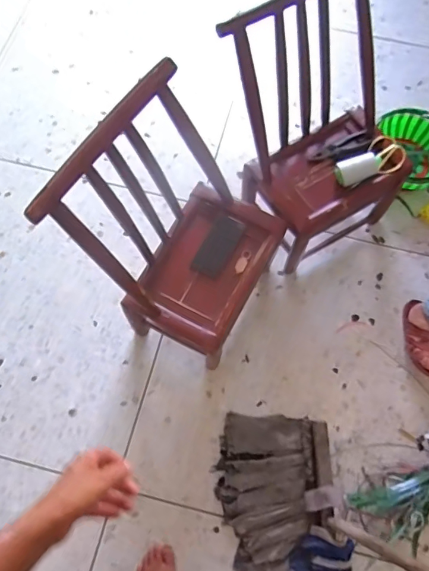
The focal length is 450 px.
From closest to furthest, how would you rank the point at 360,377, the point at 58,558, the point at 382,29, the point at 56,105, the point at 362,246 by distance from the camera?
the point at 58,558
the point at 360,377
the point at 362,246
the point at 56,105
the point at 382,29

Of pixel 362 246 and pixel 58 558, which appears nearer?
pixel 58 558

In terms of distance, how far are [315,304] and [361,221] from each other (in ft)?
1.034

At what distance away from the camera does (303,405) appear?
1.262 m

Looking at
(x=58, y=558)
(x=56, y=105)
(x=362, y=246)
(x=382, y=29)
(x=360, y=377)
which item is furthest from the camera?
(x=382, y=29)

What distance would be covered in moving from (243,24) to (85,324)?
2.931 feet

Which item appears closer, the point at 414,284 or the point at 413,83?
the point at 414,284

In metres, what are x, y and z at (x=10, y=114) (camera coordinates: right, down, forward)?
(-0.730, -0.611, 1.596)

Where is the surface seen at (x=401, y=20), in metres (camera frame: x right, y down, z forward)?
(0.776, -1.101, 1.852)

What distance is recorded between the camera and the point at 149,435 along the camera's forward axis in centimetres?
123.2

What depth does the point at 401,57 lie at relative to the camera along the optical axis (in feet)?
5.553

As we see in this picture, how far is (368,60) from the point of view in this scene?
3.689ft

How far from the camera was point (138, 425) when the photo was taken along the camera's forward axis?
4.077 ft

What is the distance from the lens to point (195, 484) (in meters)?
1.189

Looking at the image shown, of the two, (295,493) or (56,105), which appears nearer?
(295,493)

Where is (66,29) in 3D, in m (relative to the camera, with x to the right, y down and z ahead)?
(-0.568, -0.987, 1.718)

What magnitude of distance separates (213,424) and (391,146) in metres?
0.893

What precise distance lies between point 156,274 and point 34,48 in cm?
117.7

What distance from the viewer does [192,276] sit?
1.110 metres

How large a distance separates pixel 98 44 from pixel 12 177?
2.153 ft

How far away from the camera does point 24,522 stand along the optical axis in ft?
1.498

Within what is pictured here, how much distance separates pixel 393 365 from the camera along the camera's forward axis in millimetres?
1312

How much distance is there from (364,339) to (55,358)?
909mm
